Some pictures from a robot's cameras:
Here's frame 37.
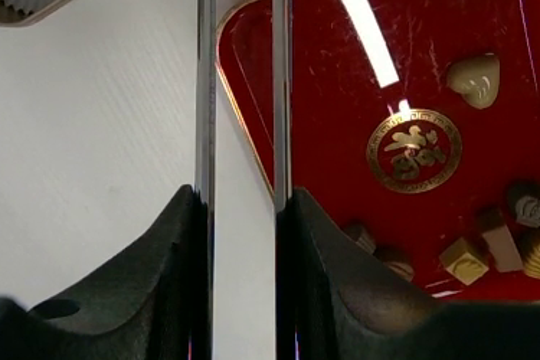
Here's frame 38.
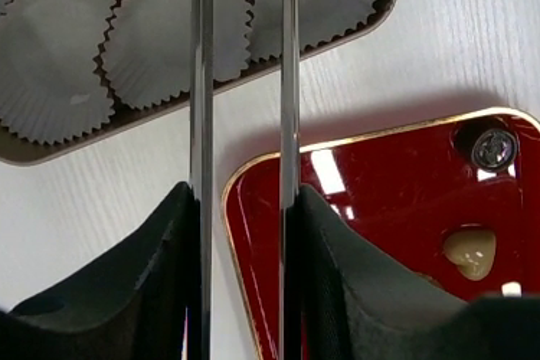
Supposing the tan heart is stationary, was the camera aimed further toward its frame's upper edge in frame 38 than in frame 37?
yes
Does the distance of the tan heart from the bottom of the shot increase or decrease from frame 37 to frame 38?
decrease
